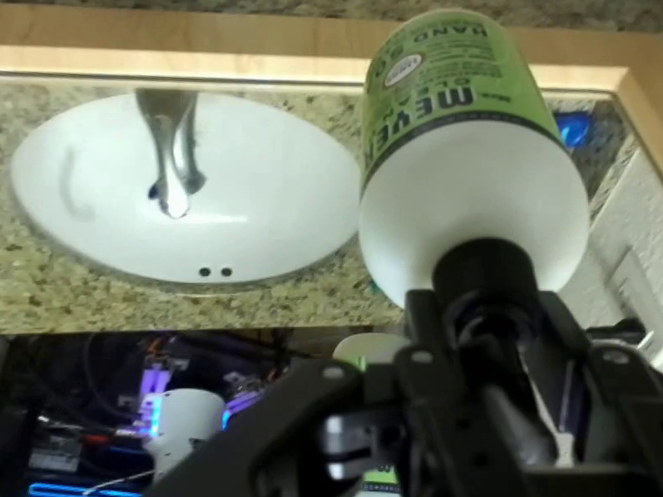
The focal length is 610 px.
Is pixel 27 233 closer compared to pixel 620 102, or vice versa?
pixel 620 102

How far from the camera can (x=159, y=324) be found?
952mm

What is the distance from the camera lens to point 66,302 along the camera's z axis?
0.895 m

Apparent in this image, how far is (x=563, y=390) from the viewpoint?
14.0 cm

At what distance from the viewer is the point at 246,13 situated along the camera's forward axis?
18.40 inches

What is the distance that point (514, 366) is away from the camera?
14.6cm

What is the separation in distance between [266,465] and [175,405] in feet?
4.400

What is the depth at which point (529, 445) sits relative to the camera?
0.424 ft

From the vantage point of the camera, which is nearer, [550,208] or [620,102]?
[550,208]

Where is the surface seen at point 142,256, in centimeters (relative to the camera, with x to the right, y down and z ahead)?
(-24.9, 1.1, 83.0)

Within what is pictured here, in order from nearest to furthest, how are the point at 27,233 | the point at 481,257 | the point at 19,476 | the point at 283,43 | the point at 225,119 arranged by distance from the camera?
the point at 481,257, the point at 283,43, the point at 225,119, the point at 27,233, the point at 19,476

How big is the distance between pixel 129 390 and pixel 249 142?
944mm

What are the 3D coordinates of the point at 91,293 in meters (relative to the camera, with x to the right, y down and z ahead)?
(-0.334, 0.064, 0.880)

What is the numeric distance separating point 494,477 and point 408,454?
1.20 inches

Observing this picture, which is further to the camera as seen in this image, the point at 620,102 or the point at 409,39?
the point at 620,102

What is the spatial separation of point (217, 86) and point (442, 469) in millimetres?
394

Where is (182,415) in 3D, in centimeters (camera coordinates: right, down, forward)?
(-32.3, 36.5, 135.2)

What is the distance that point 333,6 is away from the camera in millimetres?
484

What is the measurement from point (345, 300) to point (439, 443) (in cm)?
83.6

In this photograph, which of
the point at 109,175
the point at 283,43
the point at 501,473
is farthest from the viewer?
the point at 109,175

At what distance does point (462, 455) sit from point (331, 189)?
26.23 inches

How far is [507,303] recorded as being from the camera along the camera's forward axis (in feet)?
0.501

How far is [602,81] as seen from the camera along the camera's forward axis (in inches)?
17.93
